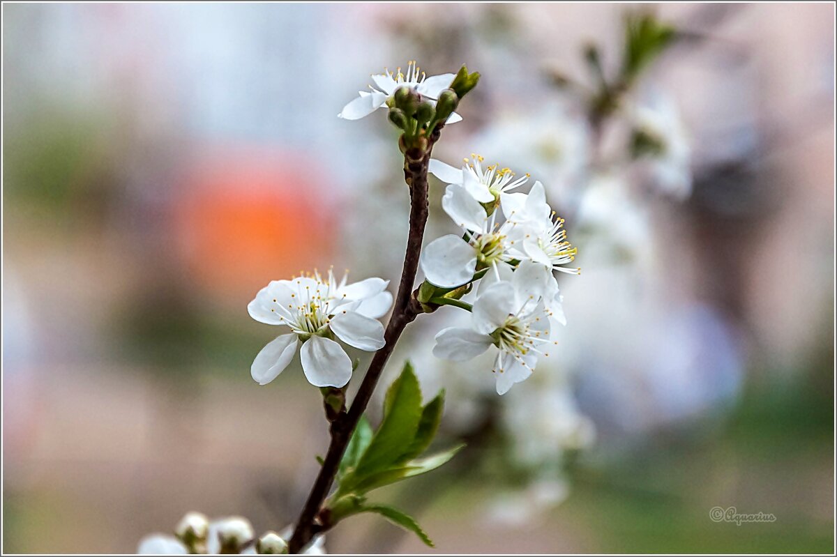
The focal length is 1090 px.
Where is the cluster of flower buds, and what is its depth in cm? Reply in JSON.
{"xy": [221, 539], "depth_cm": 21.7}
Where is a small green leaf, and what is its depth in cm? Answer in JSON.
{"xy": [404, 471], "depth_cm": 19.6}
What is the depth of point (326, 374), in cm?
18.4
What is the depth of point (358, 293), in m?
0.196
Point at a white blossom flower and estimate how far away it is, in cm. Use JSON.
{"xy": [319, 325], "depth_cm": 19.4}
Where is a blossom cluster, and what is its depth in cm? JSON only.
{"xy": [499, 267], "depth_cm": 18.3}
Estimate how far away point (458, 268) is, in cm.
18.0
